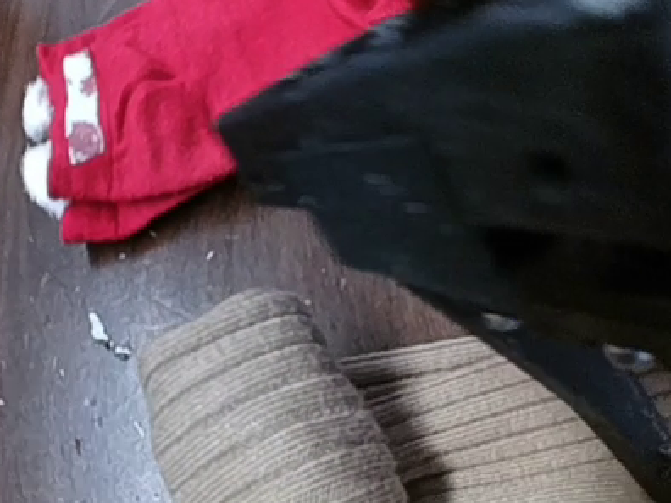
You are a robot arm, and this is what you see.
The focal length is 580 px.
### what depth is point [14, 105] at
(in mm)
187 millimetres

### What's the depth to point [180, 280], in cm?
14.2 centimetres

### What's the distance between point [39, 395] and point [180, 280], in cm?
4.9 centimetres

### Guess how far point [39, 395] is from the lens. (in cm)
13.3 centimetres

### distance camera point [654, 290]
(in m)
0.047 metres

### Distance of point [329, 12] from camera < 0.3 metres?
yes

